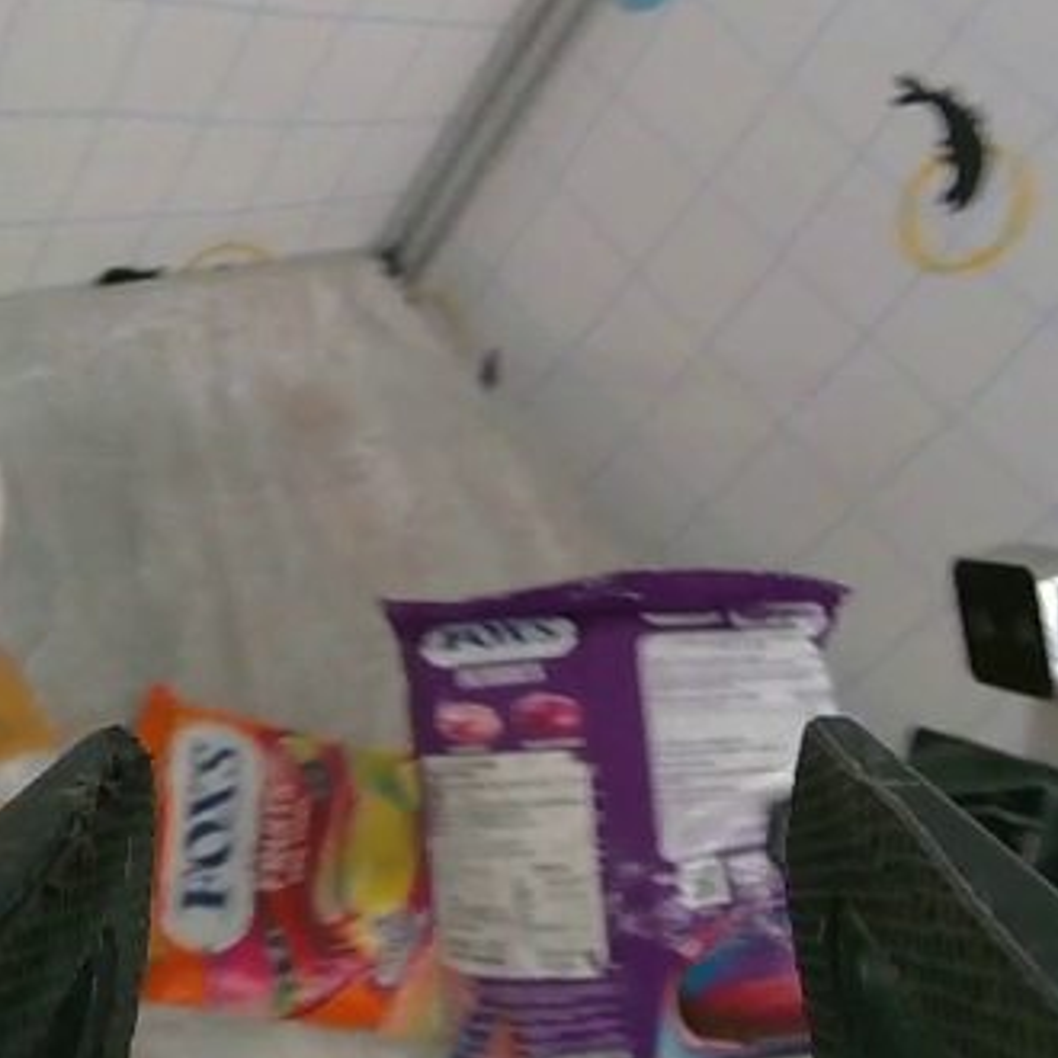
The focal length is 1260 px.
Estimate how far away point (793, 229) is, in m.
0.785
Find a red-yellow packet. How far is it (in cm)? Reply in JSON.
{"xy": [290, 886], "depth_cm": 51.6}
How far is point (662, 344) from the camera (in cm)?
86.1
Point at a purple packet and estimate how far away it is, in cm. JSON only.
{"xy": [610, 719], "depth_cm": 34.5}
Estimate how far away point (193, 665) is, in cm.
60.0
